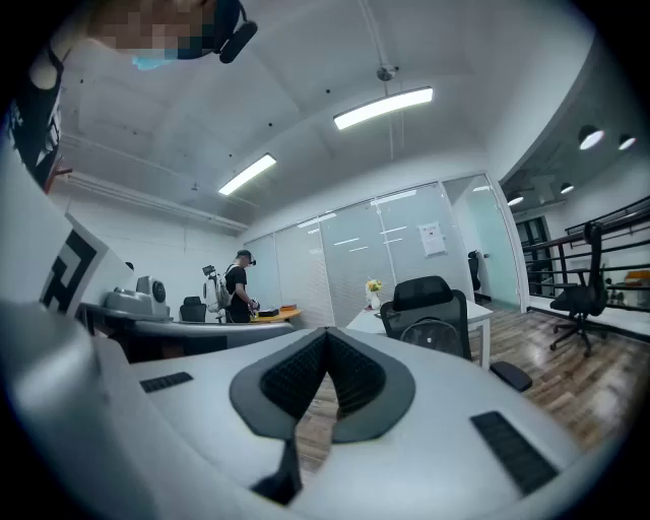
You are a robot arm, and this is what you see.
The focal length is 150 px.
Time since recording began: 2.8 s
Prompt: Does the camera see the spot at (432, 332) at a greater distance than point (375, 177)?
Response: no

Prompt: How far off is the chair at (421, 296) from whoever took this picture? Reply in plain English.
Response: 0.81 metres or so.

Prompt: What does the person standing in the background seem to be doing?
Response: Working at a table

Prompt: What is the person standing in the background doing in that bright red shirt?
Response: The shirt isn't red; the person standing in the background is wearing black.

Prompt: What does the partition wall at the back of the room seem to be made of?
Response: Glass panels

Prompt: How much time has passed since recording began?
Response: 2.8 seconds have passed since recording began.

